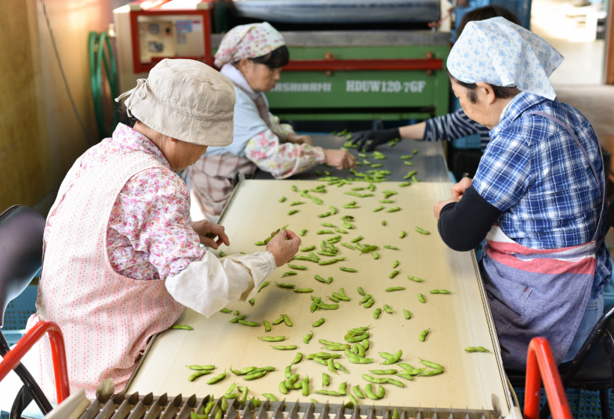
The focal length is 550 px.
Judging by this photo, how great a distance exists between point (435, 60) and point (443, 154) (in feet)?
3.98

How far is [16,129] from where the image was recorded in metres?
4.01

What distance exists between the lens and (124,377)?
60.9 inches

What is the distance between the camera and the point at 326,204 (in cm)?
240

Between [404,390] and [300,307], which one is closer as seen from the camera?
[404,390]

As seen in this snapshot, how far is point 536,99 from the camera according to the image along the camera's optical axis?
1.63m

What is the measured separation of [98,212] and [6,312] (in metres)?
1.44

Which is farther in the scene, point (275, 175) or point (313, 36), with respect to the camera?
point (313, 36)

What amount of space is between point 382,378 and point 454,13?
12.1ft

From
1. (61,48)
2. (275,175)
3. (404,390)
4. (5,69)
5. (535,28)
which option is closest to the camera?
(404,390)

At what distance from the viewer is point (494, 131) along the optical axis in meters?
1.68

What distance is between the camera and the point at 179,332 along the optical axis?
1526mm

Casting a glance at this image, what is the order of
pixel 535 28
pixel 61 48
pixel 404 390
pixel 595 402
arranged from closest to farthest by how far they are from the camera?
pixel 404 390 < pixel 595 402 < pixel 61 48 < pixel 535 28

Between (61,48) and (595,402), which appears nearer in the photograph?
(595,402)

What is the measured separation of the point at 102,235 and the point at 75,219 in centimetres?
9

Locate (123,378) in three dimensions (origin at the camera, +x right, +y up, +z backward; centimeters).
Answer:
(-52, -48, -155)

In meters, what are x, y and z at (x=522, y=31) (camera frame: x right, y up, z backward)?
(0.65, 0.53, -1.65)

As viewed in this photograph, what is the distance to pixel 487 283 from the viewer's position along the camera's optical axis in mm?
1850

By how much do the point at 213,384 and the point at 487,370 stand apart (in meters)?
0.66

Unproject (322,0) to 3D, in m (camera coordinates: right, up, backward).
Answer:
(0.13, 1.73, -4.52)

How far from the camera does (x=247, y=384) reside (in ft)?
4.27

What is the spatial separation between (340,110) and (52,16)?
260cm

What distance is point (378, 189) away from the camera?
2.57 metres
